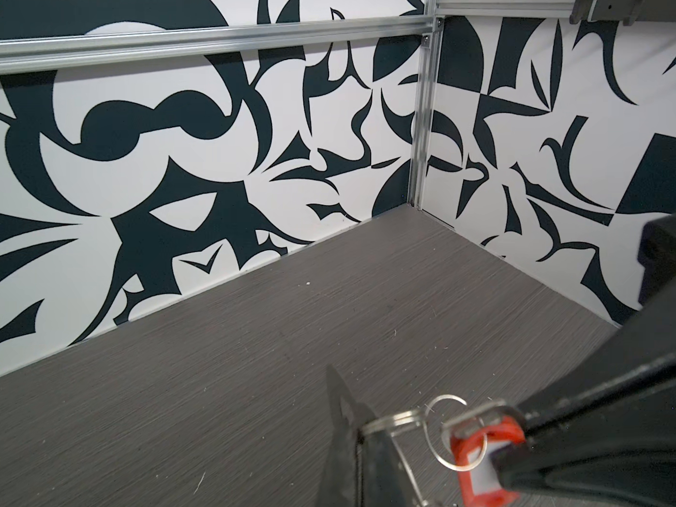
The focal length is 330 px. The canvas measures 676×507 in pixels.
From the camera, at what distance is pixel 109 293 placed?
24.38 inches

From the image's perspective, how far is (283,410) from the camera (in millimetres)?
477

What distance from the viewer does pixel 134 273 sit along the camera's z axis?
0.630m

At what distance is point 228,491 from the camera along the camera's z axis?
1.320 feet

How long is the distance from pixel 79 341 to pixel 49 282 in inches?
4.89

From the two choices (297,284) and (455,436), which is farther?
(297,284)

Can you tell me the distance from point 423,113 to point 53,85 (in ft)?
2.382

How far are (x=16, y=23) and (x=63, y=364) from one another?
461 mm

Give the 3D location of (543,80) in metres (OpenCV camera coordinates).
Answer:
(0.390, -0.307, 0.591)

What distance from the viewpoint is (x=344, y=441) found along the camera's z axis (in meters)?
0.080

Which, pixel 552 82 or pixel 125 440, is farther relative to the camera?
pixel 552 82

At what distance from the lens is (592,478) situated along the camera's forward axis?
9.1 centimetres

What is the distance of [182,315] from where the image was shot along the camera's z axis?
25.24 inches

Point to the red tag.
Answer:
(476, 496)

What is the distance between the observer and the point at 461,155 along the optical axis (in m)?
0.801

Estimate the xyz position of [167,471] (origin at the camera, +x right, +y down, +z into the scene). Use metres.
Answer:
(-0.215, 0.259, 0.426)

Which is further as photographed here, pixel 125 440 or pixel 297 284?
pixel 297 284

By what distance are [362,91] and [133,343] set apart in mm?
658
